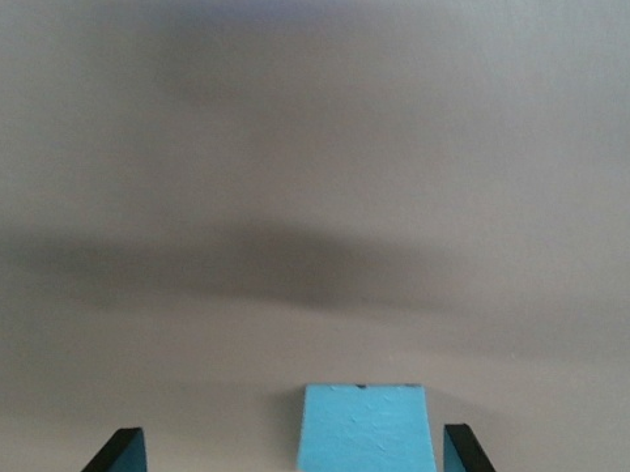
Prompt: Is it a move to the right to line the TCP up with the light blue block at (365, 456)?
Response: yes

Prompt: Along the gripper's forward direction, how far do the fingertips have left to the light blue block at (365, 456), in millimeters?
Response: 64 mm

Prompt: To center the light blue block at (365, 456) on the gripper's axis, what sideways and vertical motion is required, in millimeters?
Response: right by 28 mm, down by 44 mm

